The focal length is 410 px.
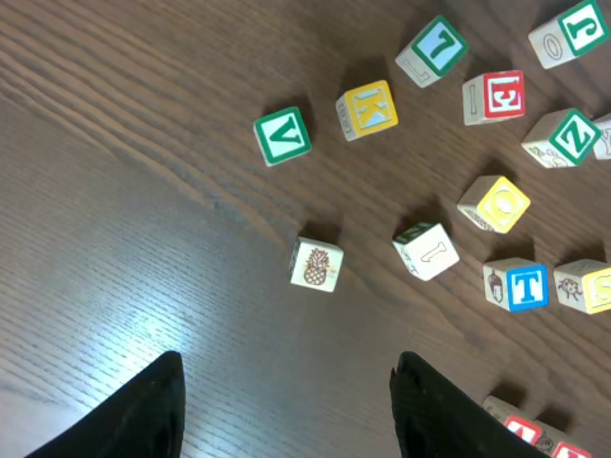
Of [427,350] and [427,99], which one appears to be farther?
[427,350]

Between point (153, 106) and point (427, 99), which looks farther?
point (427, 99)

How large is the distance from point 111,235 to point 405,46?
25.3cm

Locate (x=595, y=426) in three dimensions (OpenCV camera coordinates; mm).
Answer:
(243, 166, 355)

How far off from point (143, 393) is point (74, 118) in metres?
0.267

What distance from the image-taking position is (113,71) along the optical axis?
27.9 cm

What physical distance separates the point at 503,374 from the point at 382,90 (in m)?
0.244

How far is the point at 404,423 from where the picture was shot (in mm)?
85

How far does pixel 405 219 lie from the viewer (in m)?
0.316

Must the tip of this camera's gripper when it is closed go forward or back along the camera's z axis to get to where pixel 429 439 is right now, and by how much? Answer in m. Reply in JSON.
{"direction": "back", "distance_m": 0.024}

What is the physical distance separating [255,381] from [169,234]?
0.128m

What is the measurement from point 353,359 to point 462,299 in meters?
0.097

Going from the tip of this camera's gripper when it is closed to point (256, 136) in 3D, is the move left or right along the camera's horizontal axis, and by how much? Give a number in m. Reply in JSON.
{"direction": "left", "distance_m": 0.030}

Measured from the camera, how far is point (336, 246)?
29.4cm

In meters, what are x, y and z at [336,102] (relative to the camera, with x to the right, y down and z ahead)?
(0.022, -0.091, 0.300)

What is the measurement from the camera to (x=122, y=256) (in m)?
0.292

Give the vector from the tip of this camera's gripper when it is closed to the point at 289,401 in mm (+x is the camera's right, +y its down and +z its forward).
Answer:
(-7, 100, 224)

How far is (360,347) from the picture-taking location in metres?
0.322

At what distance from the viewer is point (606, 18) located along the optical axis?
320 millimetres

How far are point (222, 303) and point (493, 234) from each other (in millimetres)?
214

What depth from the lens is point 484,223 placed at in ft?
0.995

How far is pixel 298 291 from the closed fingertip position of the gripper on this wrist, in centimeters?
21.6

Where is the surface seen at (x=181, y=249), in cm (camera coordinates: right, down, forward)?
(-9.0, 1.5, 29.7)

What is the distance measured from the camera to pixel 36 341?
0.290 metres

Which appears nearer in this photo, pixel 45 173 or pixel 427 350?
pixel 45 173
